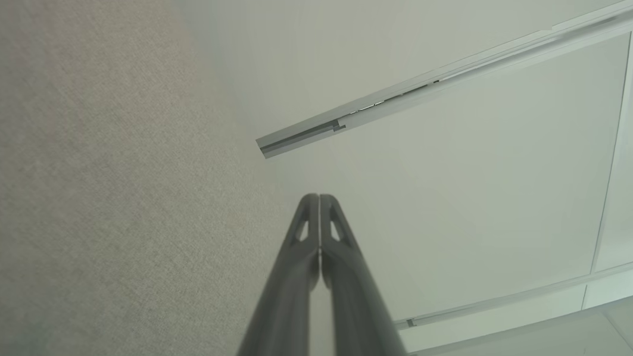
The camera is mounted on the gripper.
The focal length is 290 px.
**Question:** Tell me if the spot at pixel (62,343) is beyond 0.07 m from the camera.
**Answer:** Yes

